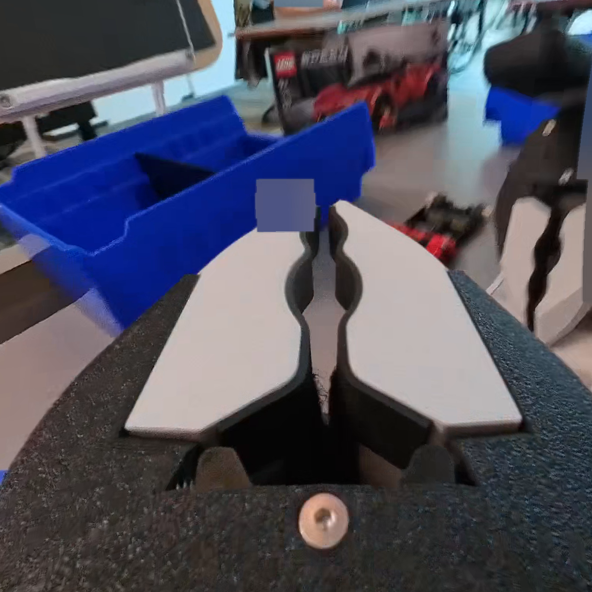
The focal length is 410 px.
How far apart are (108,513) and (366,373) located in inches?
1.65

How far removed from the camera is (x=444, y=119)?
0.599 m

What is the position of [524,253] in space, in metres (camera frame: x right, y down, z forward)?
(0.144, -0.029, 0.247)

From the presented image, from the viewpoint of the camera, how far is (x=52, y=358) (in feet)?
1.066

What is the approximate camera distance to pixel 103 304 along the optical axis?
266mm

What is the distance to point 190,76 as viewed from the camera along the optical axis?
186.13 inches

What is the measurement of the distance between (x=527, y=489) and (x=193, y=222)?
253 mm

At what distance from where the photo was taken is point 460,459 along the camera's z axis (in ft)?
0.207

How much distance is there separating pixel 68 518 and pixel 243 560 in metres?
0.025

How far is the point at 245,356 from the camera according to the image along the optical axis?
79 mm

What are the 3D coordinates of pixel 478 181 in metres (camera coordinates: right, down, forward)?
(0.203, -0.130, 0.426)

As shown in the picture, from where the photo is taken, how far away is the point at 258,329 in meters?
0.084

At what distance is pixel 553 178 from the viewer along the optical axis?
23.8 cm

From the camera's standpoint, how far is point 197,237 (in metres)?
0.286

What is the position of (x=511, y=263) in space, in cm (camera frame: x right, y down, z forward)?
(13.8, -2.3, 25.2)
